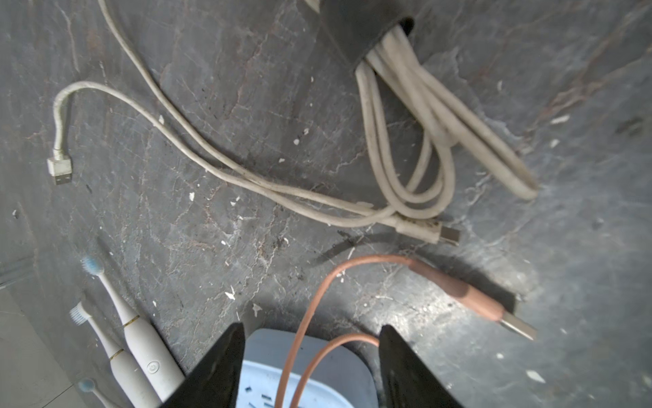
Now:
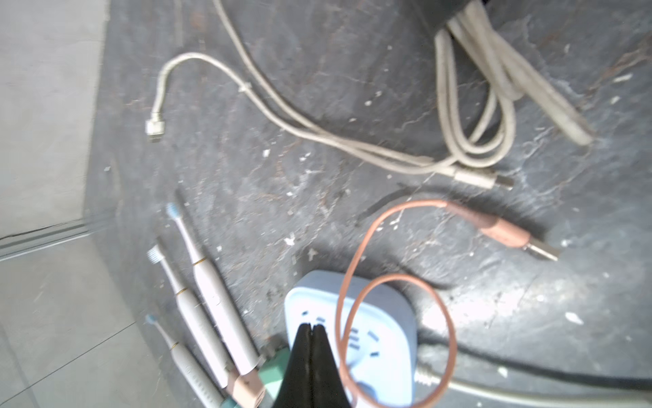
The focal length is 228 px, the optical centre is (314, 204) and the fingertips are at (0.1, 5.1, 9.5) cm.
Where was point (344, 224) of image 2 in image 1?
[287, 276]
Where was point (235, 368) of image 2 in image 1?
out of view
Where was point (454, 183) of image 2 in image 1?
[397, 233]
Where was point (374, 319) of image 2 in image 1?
[323, 398]
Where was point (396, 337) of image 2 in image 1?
out of view
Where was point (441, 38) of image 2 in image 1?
[362, 74]
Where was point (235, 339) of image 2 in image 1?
out of view
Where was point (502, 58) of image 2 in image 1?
[430, 101]
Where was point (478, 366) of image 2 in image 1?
out of view
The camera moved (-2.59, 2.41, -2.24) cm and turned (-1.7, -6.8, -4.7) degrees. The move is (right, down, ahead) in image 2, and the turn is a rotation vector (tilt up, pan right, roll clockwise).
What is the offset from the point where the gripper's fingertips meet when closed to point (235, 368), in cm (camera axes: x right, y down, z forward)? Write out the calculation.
Match in image 1: out of view, so can't triangulate
Depth ≈ 28.5 cm
Right of the camera ≈ -9.8 cm
Down from the camera ≈ 19.1 cm
Offset = (right, down, depth) - fingertips = (-9.8, 19.1, 28.5) - (0.1, 5.1, 9.5) = (-9.9, 14.0, 19.0) cm
Between the fingers? no
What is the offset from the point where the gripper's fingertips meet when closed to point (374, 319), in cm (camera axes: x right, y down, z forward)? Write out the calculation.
Match in image 1: (323, 398)
Lens distortion: small
Without the rotation = (323, 398) rotated by (1.7, 6.8, 4.7) degrees = (334, 389)
Disparity in y = 389 - 319 = 70 px
Pixels from centre = 389 - 204 = 185 px
Depth = (focal length * move down - pixels from centre * move ahead) / disparity = (228 * 2.41 - 185 * (-2.24)) / 70 = (549.48 - (-414.4)) / 70 = 963.88 / 70 = 13.8 cm
Right of the camera ≈ 3.6 cm
Down from the camera ≈ 6.5 cm
Offset = (right, down, depth) - fingertips = (3.6, 6.5, 13.8) - (0.1, 5.1, 9.5) = (3.5, 1.4, 4.3) cm
Between the fingers? no
